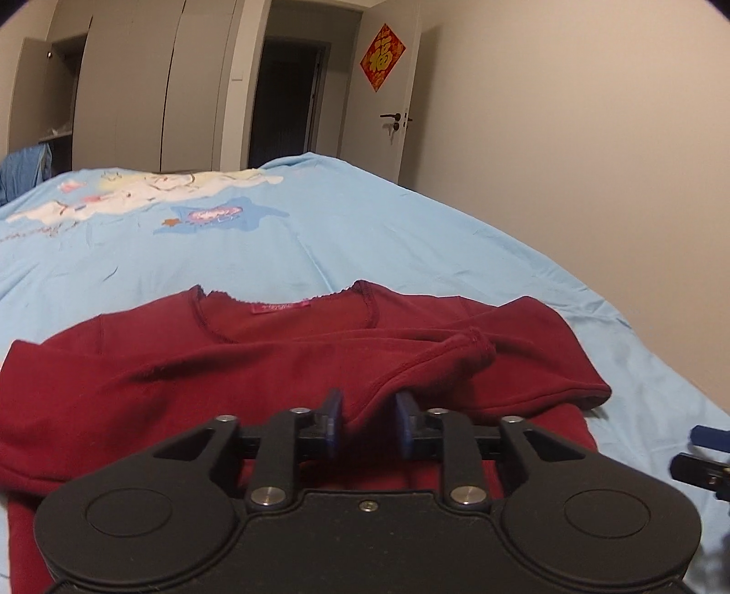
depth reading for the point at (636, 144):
911 mm
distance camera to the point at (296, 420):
96 mm
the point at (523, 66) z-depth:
1333 mm
